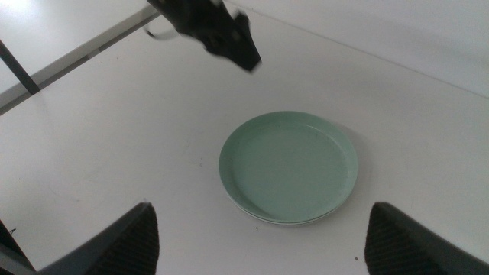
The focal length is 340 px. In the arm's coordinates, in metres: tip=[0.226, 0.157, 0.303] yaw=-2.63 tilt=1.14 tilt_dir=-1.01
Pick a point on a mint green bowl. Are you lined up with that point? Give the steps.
Mint green bowl: at (289, 161)
Going straight down, the gripper lands: below the image
Offset right in the image: about 0.027 m
Offset up in the image: about 0.265 m
Image right, in the arm's axes = (cos(yaw), sin(yaw)) = (cos(-2.63), sin(-2.63)) = (-0.872, -0.490)
Image up, in the arm's axes = (-sin(yaw), cos(yaw)) = (0.490, -0.872)
Move = offset right * image right + offset up * image up = 0.027 * (-0.872, -0.490) + 0.265 * (0.490, -0.872) = (0.106, -0.244) m
New position = tip + move = (0.226, 0.157) + (0.106, -0.244) = (0.332, -0.087) m
Length of the move = sqrt(0.106^2 + (-0.244)^2) = 0.266 m
Lined up (within 0.02 m)? 0.266 >= 0.02, so no
